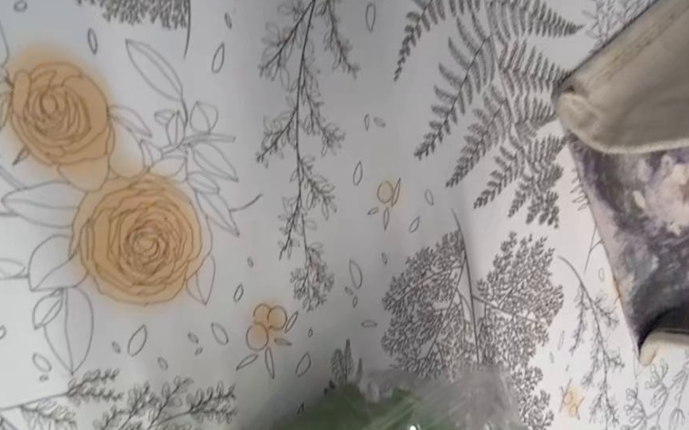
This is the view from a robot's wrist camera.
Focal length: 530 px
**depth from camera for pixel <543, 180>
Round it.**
0.26 metres

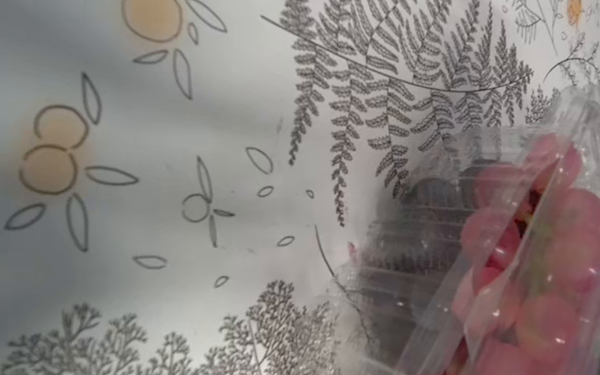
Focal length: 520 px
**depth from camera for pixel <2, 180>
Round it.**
0.11 metres

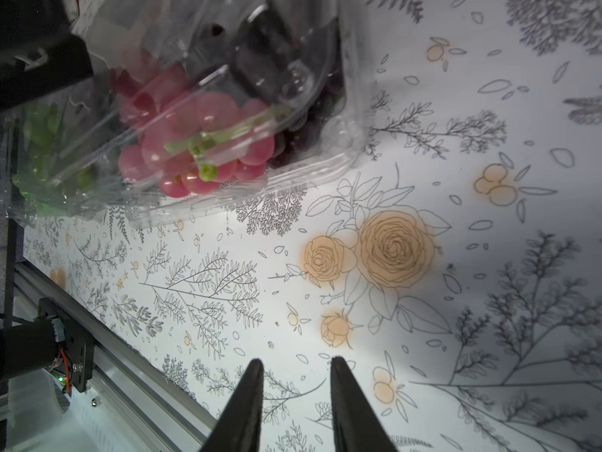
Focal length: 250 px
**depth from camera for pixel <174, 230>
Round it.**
0.23 metres

